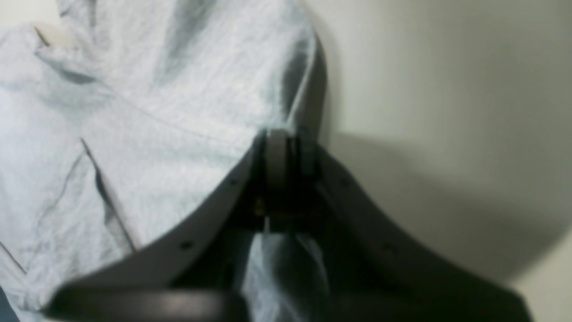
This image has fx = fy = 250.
Point (566, 217) is how far from the camera? (in inches) -> 3.4
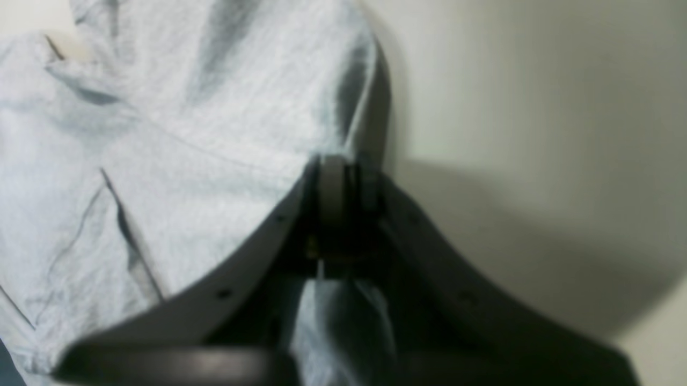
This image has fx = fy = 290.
Point (197, 297) is how far from the camera? (in inches) -> 2.3
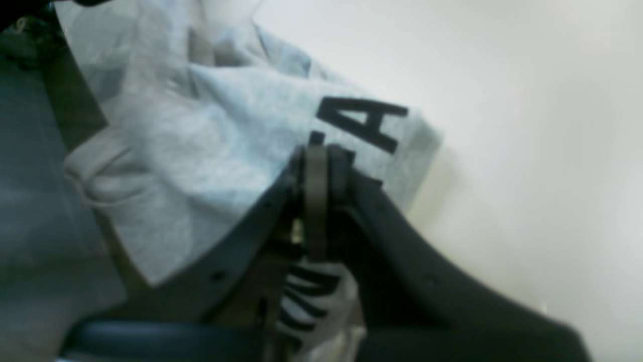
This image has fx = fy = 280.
Point (537, 86) is how far from the camera? (in inches) -> 5.8
